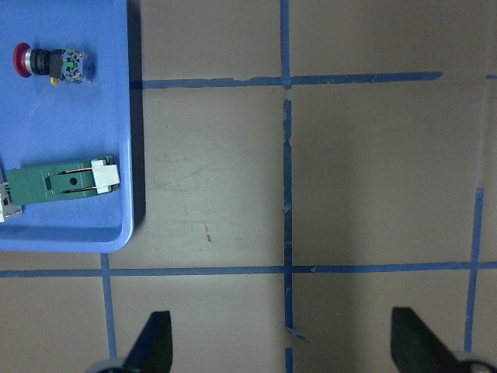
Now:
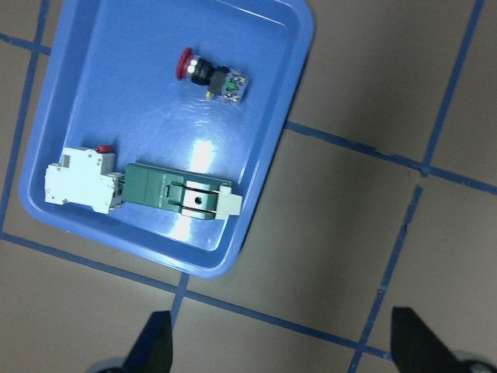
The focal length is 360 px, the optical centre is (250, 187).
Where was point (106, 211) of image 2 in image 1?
[3, 220]
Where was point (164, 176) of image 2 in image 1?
[40, 170]
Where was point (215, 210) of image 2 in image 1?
[95, 186]
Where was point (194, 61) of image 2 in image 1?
[28, 54]
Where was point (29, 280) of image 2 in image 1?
out of view
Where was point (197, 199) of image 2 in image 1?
[72, 180]
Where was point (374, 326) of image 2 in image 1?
[295, 246]
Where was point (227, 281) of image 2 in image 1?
[145, 249]
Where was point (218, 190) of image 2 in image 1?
[91, 166]
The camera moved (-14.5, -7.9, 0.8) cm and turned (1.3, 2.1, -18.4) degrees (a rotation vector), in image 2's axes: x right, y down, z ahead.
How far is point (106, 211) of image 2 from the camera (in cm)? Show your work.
Same point in image 1: (3, 220)
Lens distortion: small
With the camera's turn undone = (3, 220) rotated by (-1.3, -2.1, 18.4) degrees = (-16, 145)
Parallax in x = -16 − 106 = -122 px
Pixels from centre = -16 − 250 = -266 px
Depth = (focal length × move right − pixels from centre × move ahead) ÷ parallax = (360 × (-14.5) − (-266) × 0.8) ÷ (-122) = (-5220 − (-212.8)) ÷ (-122) = -5007.2 ÷ (-122) = 41.0 cm
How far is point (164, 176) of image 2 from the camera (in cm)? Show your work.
Same point in image 1: (40, 170)
Lens distortion: small
With the camera's turn undone = (40, 170) rotated by (-1.3, -2.1, 18.4) degrees = (38, 109)
Parallax in x = 38 − 164 = -126 px
Pixels from centre = 38 − 250 = -212 px
Depth = (focal length × move right − pixels from centre × move ahead) ÷ parallax = (360 × (-14.5) − (-212) × 0.8) ÷ (-126) = (-5220 − (-169.6)) ÷ (-126) = -5050.4 ÷ (-126) = 40.1 cm
